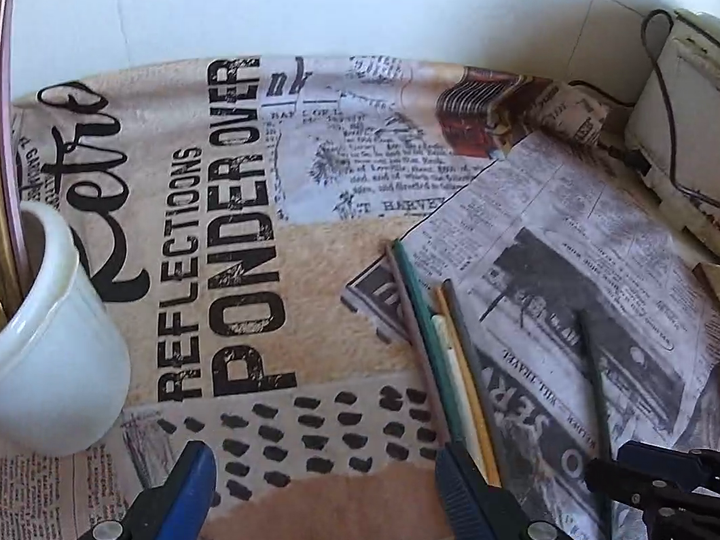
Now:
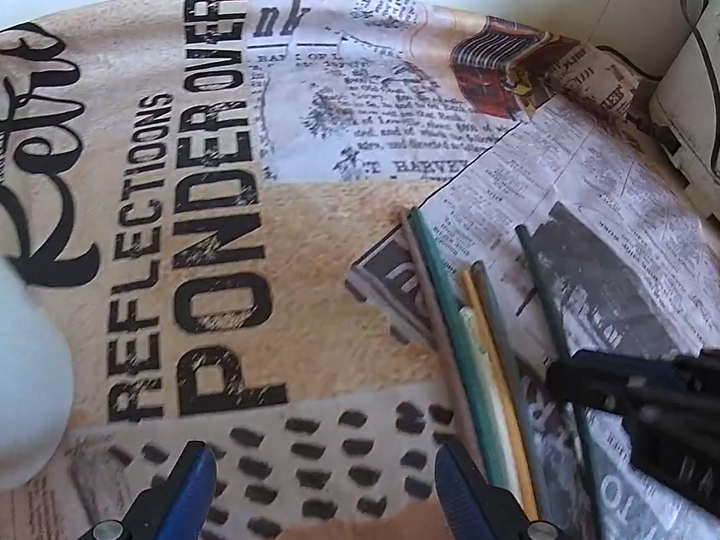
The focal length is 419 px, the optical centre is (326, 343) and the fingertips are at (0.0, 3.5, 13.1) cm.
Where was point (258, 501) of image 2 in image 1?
[272, 459]
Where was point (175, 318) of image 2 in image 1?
[210, 325]
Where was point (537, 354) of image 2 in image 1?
[498, 350]
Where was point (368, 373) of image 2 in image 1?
[358, 365]
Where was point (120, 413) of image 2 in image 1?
[168, 394]
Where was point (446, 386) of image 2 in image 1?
[420, 374]
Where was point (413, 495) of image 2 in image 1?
[393, 456]
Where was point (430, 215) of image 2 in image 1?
[410, 245]
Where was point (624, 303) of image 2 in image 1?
[583, 309]
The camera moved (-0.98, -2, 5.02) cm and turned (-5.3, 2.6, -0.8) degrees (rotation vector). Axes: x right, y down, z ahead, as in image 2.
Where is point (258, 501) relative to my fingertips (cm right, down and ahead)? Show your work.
Match in image 1: (272, 459)
Lens distortion: small
Without the rotation = (272, 459) rotated by (5.3, -2.6, 0.8) degrees = (253, 418)
Disparity in y = 418 - 501 = -83 px
Pixels from centre = 418 - 343 = 75 px
Depth = (focal length * move down - pixels from centre * move ahead) / disparity = (419 * (-2) - 75 * 5.02) / (-83) = (-838 - 376.5) / (-83) = -1214.5 / (-83) = 14.6 cm
Right of the camera ≈ -2.5 cm
Down from the camera ≈ 5.9 cm
Offset = (right, down, depth) - fingertips = (-2.5, 5.9, 14.6) - (0.0, 3.5, 13.1) = (-2.5, 2.4, 1.5) cm
If I closed now, would that point be between the fingertips? no
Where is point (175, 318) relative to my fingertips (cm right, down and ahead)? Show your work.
Match in image 1: (210, 325)
Lens distortion: small
Without the rotation = (210, 325) rotated by (5.3, -2.6, 0.8) degrees = (189, 284)
Disparity in y = 284 - 318 = -34 px
Pixels from centre = 284 - 343 = -59 px
Depth = (focal length * move down - pixels from centre * move ahead) / disparity = (419 * (-2) - (-59) * 5.02) / (-34) = (-838 - (-296.18)) / (-34) = -541.82 / (-34) = 15.9 cm
Right of the camera ≈ -6.0 cm
Down from the camera ≈ -1.0 cm
Offset = (right, down, depth) - fingertips = (-6.0, -1.0, 15.9) - (0.0, 3.5, 13.1) = (-6.0, -4.5, 2.8) cm
If I closed now, would that point be between the fingertips? no
